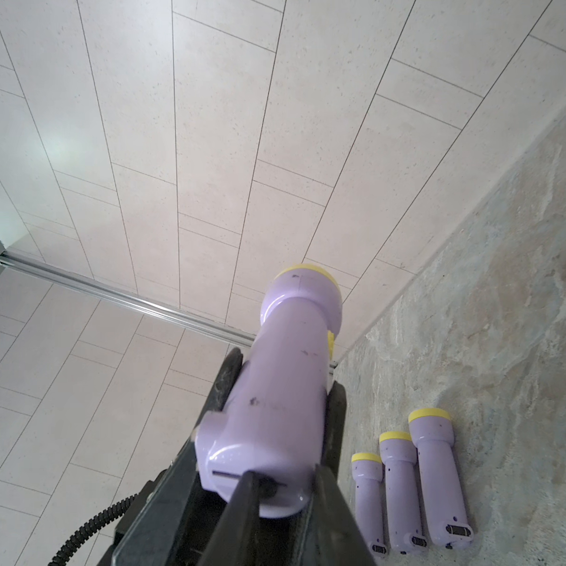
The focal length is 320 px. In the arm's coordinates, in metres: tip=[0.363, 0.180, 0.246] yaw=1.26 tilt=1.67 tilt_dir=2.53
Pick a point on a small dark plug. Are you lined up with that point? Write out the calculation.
Small dark plug: pixel (268, 488)
Going straight down, the gripper lands at: (283, 481)
Offset right in the image ~ -0.007 m
Offset up in the image ~ 0.004 m
Image right, in the arm's axes = (cos(yaw), sin(yaw)) = (cos(1.26), sin(1.26)) = (0.306, 0.952)
Image up, in the arm's axes = (-sin(yaw), cos(yaw)) = (-0.952, 0.306)
Move = offset right * image right + offset up * image up = -0.007 * (0.306, 0.952) + 0.004 * (-0.952, 0.306) = (-0.006, -0.005) m
New position = tip + move = (0.363, 0.180) + (-0.006, -0.005) = (0.357, 0.175) m
Distance to move = sqrt((-0.006)**2 + (-0.005)**2) = 0.008 m
Lined up (within 0.02 m)? 0.008 < 0.02, so yes
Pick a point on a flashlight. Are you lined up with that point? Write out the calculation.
Flashlight: pixel (285, 382)
Going straight down, the gripper lands at: (283, 481)
Offset right in the image ~ 0.019 m
Offset up in the image ~ 0.024 m
Image right, in the arm's axes = (cos(yaw), sin(yaw)) = (cos(1.26), sin(1.26)) = (0.306, 0.952)
Image up, in the arm's axes = (-sin(yaw), cos(yaw)) = (-0.952, 0.306)
Move = offset right * image right + offset up * image up = 0.019 * (0.306, 0.952) + 0.024 * (-0.952, 0.306) = (-0.017, 0.025) m
New position = tip + move = (0.363, 0.180) + (-0.017, 0.025) = (0.346, 0.205) m
Distance to move = sqrt((-0.017)**2 + 0.025**2) = 0.030 m
Lined up (within 0.02 m)? 0.030 >= 0.02, so no
